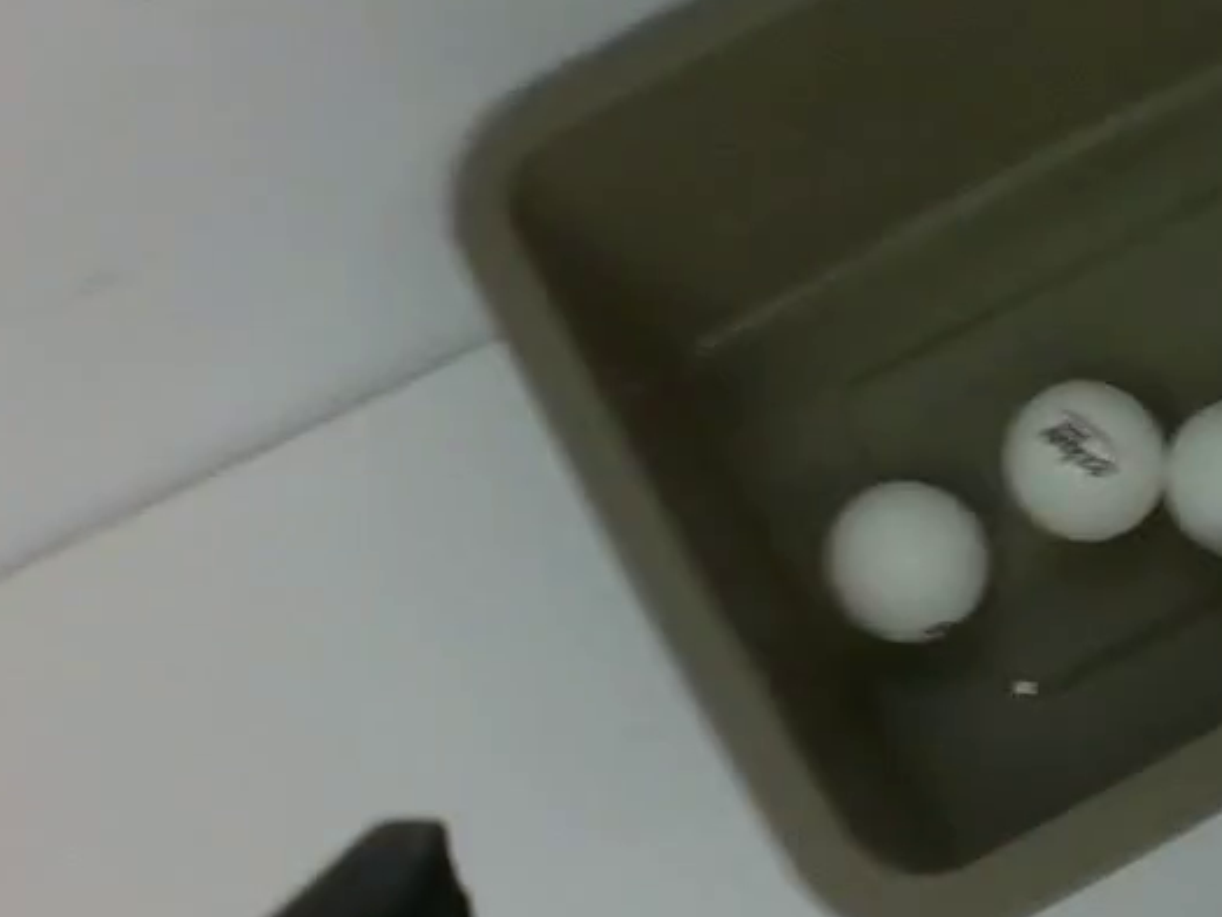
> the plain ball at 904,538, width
4.1 centimeters
